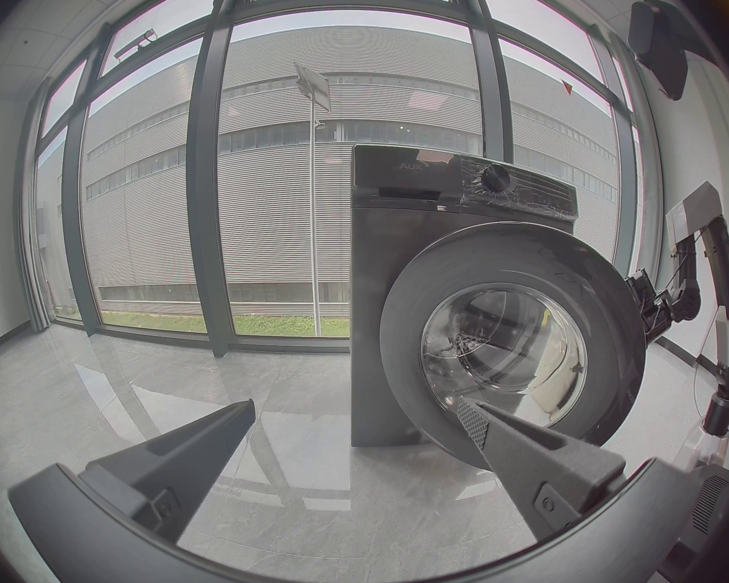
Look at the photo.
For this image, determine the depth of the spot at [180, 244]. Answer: Depth: 98.5 cm.
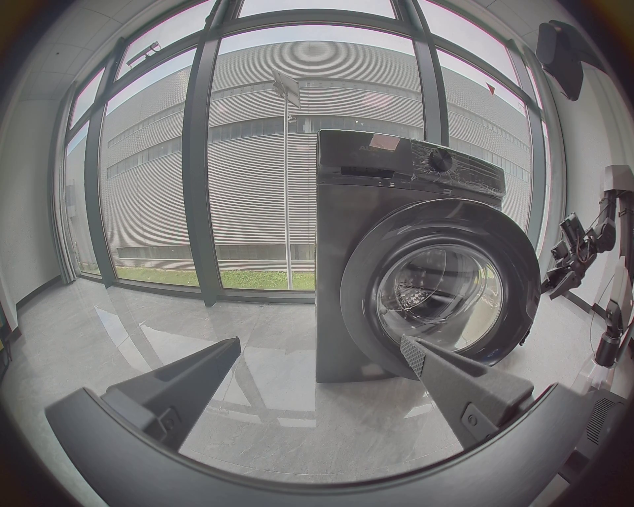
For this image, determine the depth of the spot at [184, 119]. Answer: Depth: 67.7 cm.
